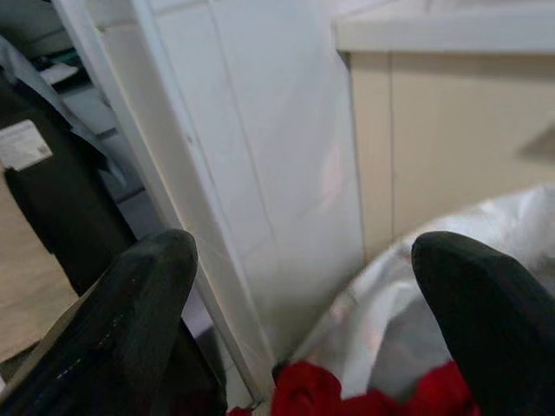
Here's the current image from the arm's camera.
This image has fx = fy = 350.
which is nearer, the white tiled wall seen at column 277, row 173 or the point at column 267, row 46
point at column 267, row 46

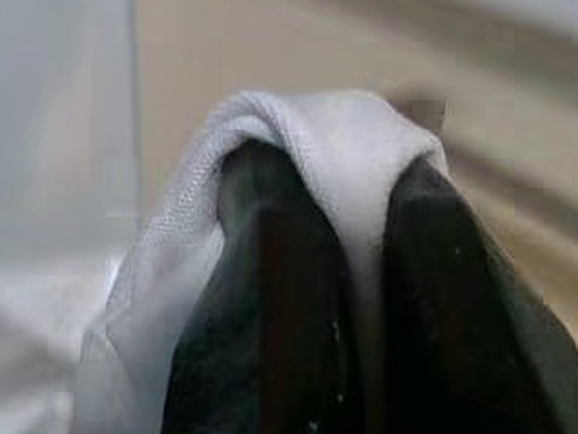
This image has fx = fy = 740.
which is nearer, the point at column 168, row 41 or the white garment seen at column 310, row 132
white garment seen at column 310, row 132

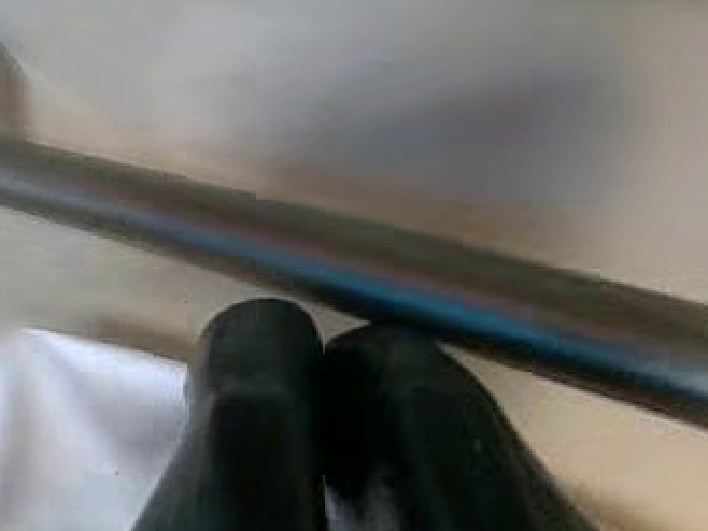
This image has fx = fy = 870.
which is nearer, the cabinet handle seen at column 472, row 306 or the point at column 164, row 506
point at column 164, row 506

